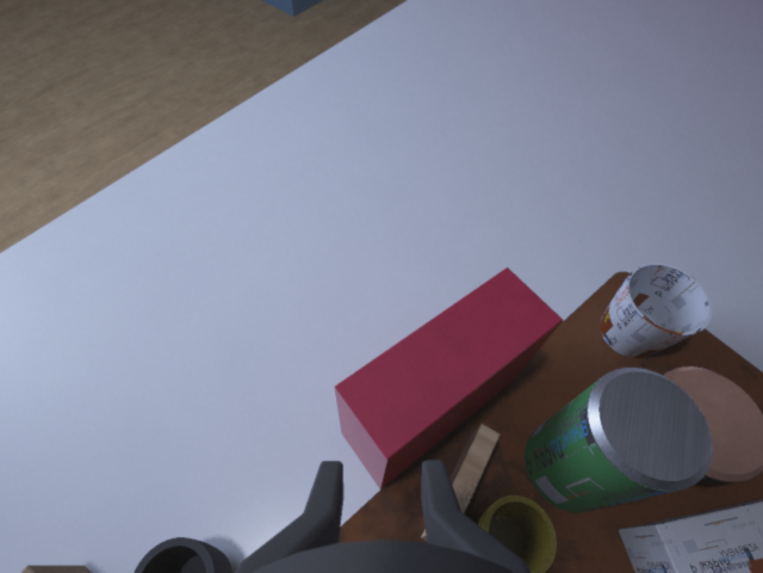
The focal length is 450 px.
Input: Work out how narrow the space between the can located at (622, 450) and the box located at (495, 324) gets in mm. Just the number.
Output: 39
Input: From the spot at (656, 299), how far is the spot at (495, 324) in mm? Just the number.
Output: 206
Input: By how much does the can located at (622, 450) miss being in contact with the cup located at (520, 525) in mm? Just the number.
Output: 20
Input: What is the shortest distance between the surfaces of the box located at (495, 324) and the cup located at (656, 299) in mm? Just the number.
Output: 89
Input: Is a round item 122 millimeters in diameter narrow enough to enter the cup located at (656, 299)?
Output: No.
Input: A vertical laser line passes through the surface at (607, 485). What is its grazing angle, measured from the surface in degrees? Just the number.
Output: 0
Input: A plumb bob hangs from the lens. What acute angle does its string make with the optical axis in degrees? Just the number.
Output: 32
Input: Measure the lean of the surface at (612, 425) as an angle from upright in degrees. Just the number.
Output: 90
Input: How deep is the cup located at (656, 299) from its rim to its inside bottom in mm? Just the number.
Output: 56
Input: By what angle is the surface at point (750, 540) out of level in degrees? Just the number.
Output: 0
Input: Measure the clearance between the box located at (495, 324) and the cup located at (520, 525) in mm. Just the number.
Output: 54
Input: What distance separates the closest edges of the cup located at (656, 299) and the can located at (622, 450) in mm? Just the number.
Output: 75
